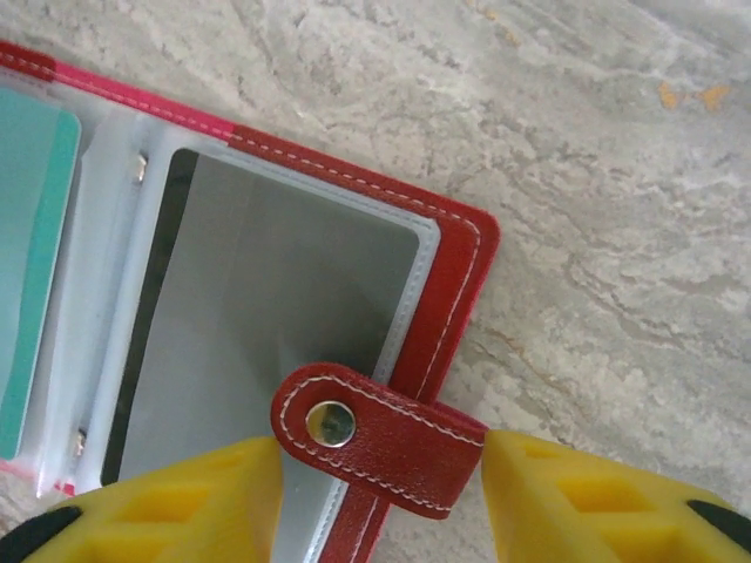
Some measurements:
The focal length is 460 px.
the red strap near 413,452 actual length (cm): 4.1
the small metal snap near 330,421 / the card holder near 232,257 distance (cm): 4.2
